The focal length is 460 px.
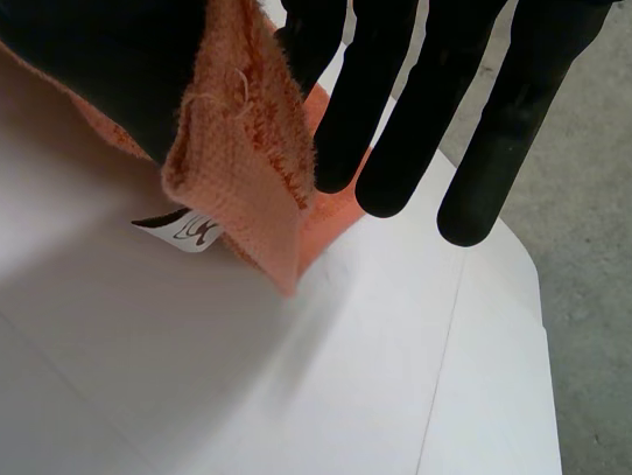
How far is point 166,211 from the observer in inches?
8.60

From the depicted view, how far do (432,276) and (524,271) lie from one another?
24.8 cm

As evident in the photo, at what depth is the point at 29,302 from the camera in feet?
0.503

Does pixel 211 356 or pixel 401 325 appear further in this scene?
pixel 401 325

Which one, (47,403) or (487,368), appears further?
(487,368)

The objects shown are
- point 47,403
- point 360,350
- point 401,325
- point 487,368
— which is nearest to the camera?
point 47,403

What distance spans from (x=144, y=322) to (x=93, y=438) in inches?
1.77

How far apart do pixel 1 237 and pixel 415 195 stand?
1.166ft

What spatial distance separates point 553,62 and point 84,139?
0.631 ft

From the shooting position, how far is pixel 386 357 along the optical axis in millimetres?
265

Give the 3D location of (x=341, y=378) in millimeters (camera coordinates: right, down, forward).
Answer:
(13, 70, 230)

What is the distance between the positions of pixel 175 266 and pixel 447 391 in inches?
7.29

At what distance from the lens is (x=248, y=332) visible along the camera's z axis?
0.209 metres

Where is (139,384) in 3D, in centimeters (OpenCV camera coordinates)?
(-6.2, 5.2, 16.2)

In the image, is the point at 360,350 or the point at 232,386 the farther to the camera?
the point at 360,350

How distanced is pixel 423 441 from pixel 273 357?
0.328 feet

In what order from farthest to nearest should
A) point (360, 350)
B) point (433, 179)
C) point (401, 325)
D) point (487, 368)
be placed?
point (433, 179)
point (487, 368)
point (401, 325)
point (360, 350)

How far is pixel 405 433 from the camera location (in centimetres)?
23.8

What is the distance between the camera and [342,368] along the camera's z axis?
235 mm

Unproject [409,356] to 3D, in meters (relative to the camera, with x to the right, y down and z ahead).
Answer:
(0.057, 0.073, 0.281)

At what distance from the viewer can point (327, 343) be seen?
0.783 feet

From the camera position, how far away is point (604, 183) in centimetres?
55.8

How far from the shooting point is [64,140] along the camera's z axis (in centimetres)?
20.2
